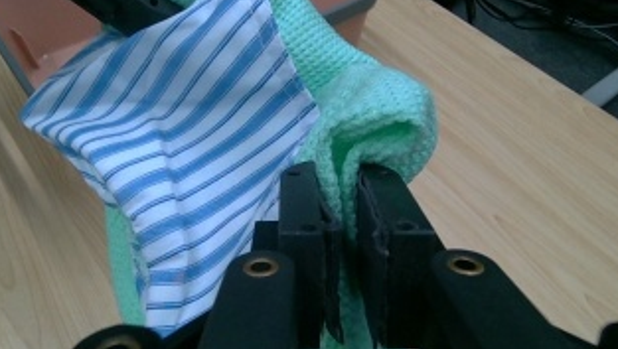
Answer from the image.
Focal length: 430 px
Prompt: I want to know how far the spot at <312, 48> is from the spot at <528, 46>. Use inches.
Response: 68.0

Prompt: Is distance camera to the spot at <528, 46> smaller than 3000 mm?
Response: yes

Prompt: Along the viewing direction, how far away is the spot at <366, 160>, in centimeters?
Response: 10.2

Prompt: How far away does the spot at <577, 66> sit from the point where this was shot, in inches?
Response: 61.0

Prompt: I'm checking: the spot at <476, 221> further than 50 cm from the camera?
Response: no

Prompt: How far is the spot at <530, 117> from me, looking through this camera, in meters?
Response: 0.391

